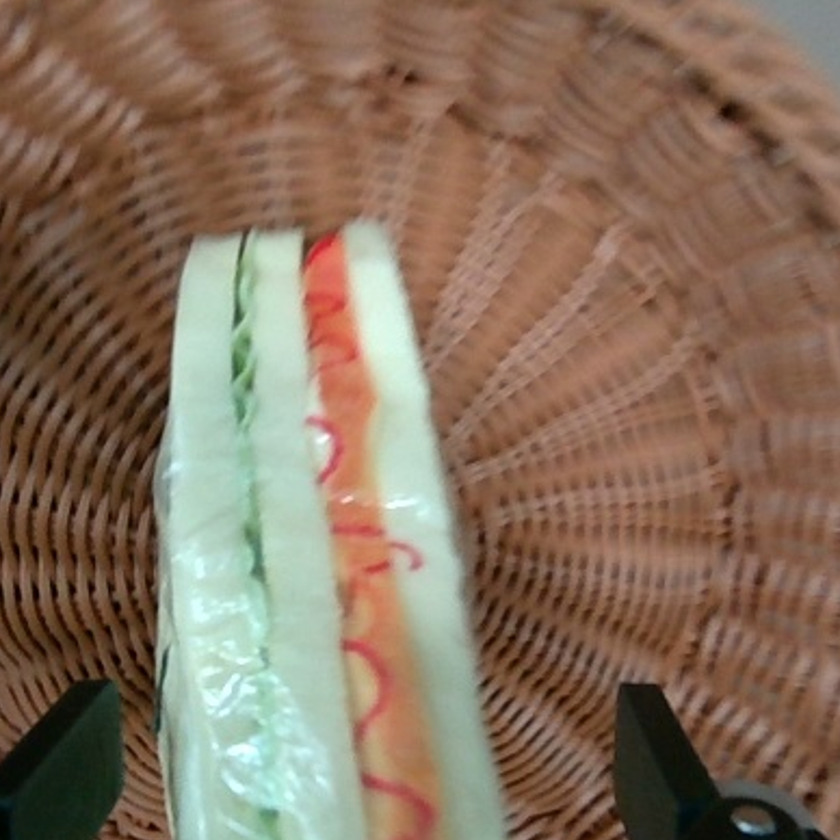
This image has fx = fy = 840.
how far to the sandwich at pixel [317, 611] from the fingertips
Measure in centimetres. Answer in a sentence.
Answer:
That's about 3.2 centimeters.
